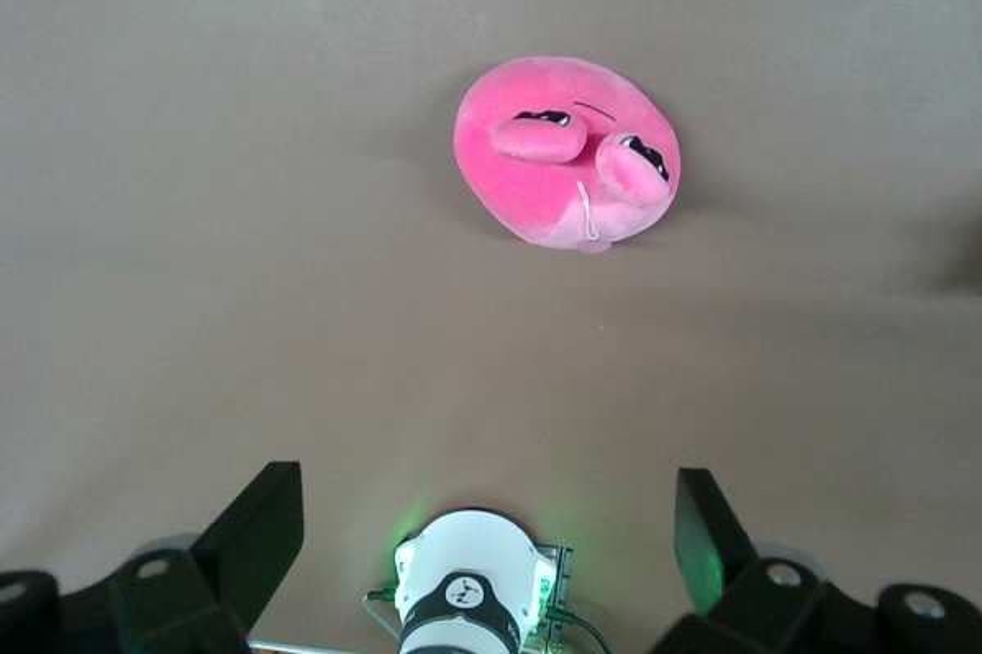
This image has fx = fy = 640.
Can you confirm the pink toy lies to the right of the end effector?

Yes

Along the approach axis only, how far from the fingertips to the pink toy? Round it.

Around 25 cm forward.

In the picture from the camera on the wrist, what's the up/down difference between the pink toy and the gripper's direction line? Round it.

11 cm up.

